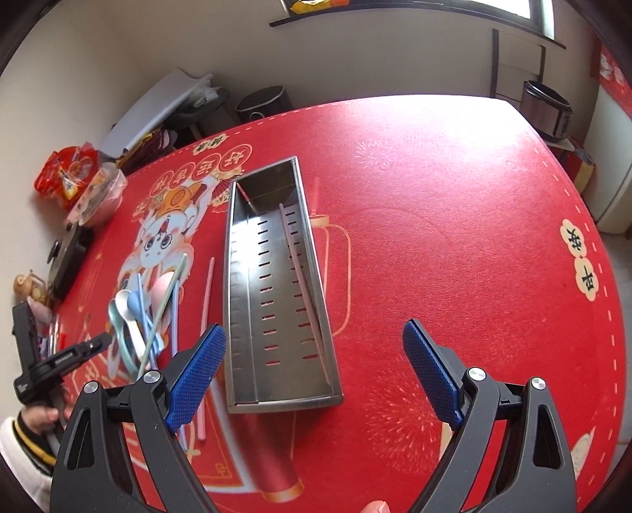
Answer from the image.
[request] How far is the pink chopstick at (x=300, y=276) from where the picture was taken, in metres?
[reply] 0.252
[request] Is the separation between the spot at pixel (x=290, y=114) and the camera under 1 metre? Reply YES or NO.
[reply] YES
